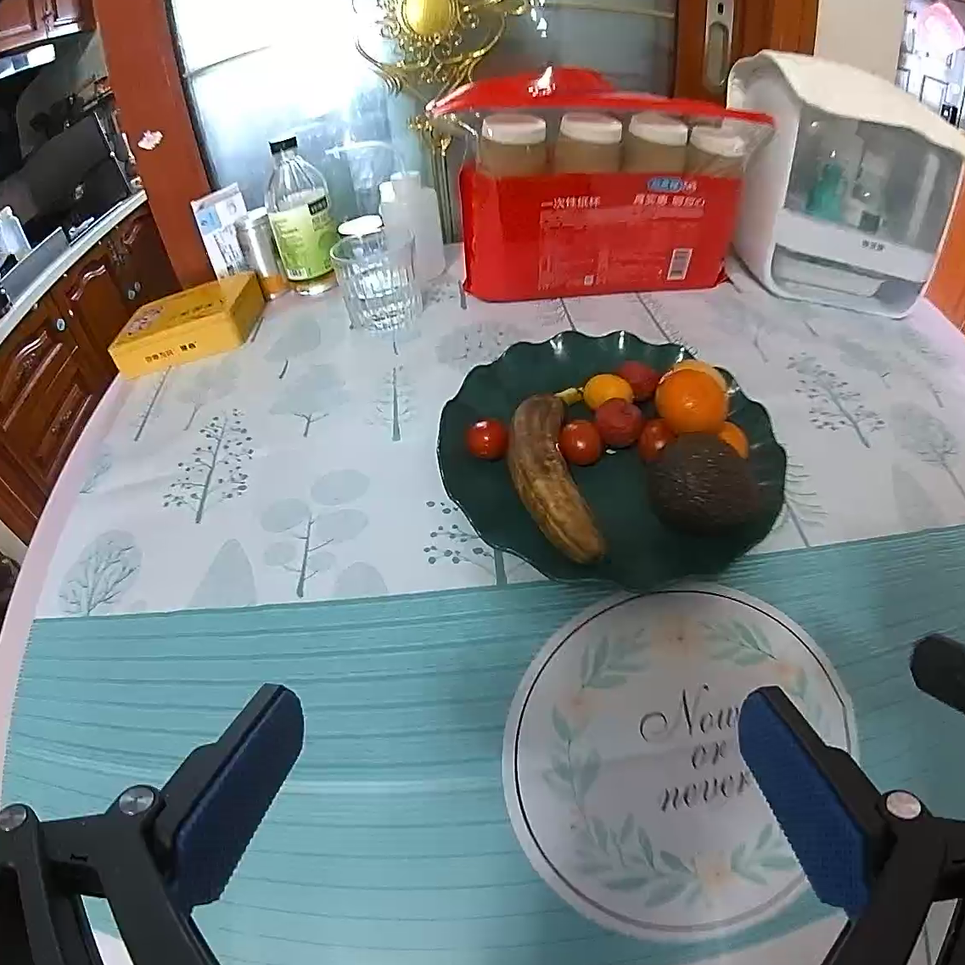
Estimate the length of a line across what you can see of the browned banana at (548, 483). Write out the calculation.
Physical span ≈ 3.5 cm
Opposite edges: (517, 493), (571, 476)
Span in the image = √((571 - 517)² + (493 - 476)²) = 57 px
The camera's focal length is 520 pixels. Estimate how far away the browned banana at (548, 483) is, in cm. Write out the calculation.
Distance from the camera = focal length · physical span / span in the image = 520 · 3.5 / 57 = 31.9 cm
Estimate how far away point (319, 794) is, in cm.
24.2
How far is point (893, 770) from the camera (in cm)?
22.8
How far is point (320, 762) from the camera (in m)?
0.25
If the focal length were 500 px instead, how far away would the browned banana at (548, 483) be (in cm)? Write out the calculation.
Distance from the camera = focal length · physical span / span in the image = 500 · 3.5 / 57 = 30.7 cm
